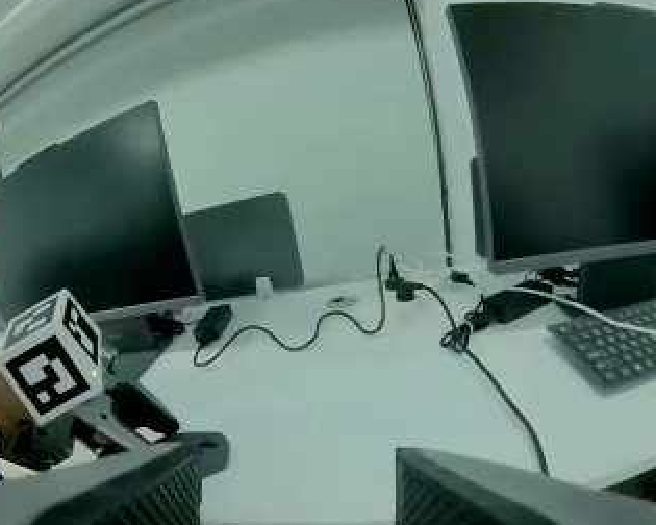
Question: Say the depth of point column 365, row 21.
Answer: Somewhere near 83.5 cm.

Question: Determine whether point column 559, row 490 or point column 238, row 384 is closer to the camera.
Answer: Should be point column 559, row 490.

Question: Report the depth value at point column 328, row 59.
Answer: Estimated at 86.8 cm.

Question: Compared with point column 273, row 321, is point column 554, row 176 closer to the camera?
Answer: yes

Question: Say the depth of point column 525, row 301.
Answer: That's 48.1 cm.

Question: For the log: distance between point column 554, row 176 and point column 273, row 321?
Answer: It comes to 53.6 cm.

